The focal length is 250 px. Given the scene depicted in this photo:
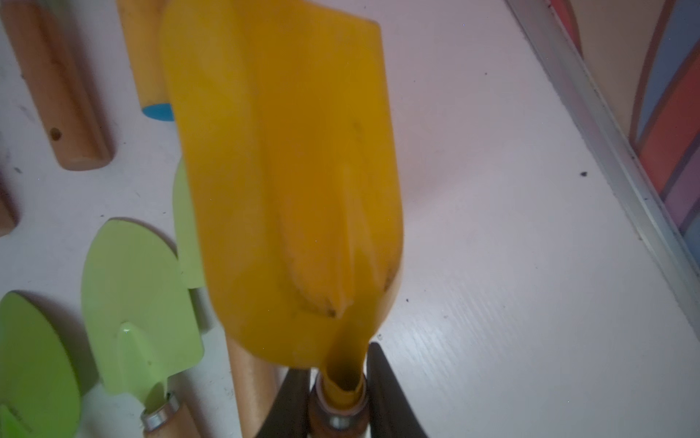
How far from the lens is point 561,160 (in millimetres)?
149

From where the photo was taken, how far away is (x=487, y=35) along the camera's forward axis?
145mm

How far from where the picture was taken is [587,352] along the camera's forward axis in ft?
0.50

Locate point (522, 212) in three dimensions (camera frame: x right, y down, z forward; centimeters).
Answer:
(11.4, -0.3, 15.0)

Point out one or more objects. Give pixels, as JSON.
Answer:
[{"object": "shovel", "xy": [288, 170]}]

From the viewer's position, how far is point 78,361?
161mm

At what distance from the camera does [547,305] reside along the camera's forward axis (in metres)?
0.15

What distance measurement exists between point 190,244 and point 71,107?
0.09 m

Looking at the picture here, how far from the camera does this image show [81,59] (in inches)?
5.86

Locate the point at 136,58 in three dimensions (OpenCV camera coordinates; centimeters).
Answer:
(-10.3, -7.7, 12.5)

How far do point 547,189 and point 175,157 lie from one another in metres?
0.23

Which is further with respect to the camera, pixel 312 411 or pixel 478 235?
pixel 478 235

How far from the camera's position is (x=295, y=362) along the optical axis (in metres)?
0.08

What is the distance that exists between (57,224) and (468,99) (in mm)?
266

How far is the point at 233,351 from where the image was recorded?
5.40 inches

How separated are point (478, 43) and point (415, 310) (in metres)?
0.15

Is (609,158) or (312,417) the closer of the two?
(312,417)
